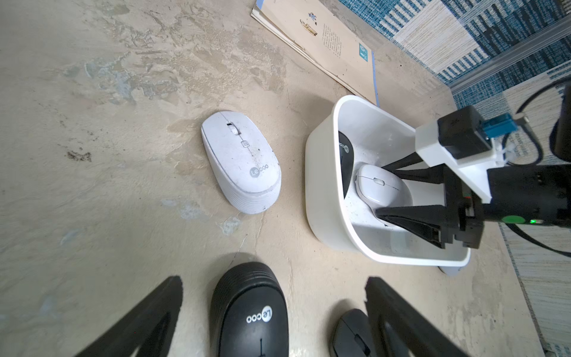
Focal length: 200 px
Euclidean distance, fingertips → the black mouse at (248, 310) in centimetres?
6.2 centimeters
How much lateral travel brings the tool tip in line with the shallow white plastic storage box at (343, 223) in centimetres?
Right: 5.4 centimeters
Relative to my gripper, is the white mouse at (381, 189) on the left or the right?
Right
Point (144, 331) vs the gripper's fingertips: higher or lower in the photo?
Lower
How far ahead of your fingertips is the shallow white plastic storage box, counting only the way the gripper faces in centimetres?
6.6 centimeters
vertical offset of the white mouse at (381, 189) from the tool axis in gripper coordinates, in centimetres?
Down: 5.2 centimeters
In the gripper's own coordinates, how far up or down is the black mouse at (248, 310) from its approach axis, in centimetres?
Down: 5.5 centimeters
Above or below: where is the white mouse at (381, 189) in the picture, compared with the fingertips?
Above
